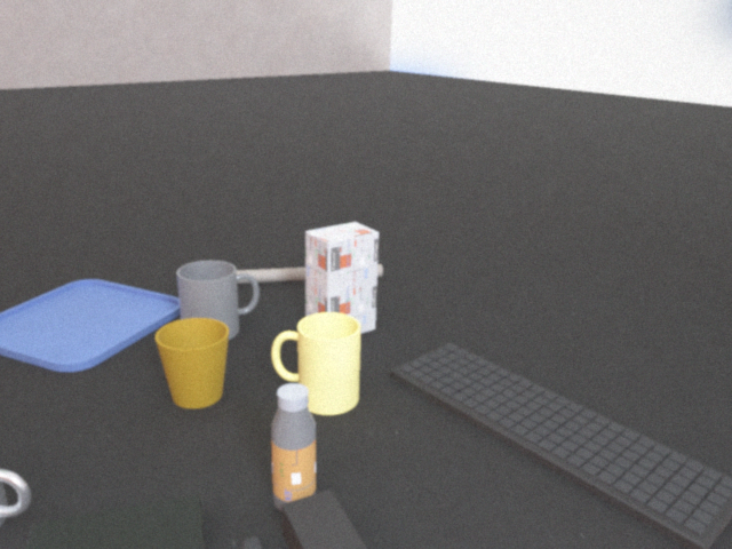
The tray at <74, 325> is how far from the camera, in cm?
About 102.1 cm
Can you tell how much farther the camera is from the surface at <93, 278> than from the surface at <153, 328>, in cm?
About 18.8 cm
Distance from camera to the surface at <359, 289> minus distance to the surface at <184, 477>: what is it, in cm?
About 29.5 cm
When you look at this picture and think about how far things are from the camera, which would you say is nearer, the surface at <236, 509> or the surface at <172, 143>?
The surface at <236, 509>
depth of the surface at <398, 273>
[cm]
About 127.3 cm
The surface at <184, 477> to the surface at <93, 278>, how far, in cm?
About 63.2 cm
